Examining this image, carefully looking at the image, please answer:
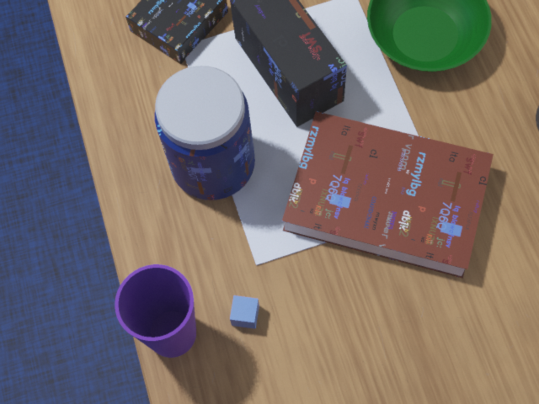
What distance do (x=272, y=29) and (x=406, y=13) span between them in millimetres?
177

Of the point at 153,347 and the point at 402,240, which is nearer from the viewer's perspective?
the point at 153,347

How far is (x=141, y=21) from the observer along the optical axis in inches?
38.73

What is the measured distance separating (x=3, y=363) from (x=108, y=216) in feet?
2.33

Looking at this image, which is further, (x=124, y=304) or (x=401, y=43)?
(x=401, y=43)

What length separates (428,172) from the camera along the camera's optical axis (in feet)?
2.96

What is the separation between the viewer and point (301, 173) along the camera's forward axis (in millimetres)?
906

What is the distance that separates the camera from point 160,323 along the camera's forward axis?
0.88 meters

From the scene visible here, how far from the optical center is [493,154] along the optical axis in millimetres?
907

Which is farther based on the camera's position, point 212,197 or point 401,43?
point 401,43

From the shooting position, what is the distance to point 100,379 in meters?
1.51

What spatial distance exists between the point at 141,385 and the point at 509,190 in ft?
2.65

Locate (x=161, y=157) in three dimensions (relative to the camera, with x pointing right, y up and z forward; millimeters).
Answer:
(-115, 47, 954)

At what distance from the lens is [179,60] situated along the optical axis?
0.99 meters

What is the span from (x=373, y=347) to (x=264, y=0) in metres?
0.37

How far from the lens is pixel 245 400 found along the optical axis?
0.85 meters

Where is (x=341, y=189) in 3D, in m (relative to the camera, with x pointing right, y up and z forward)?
(0.072, 0.012, 0.898)

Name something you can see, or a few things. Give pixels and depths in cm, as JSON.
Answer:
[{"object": "block", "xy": [244, 311], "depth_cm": 86.2}, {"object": "book", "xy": [388, 194], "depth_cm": 89.4}]
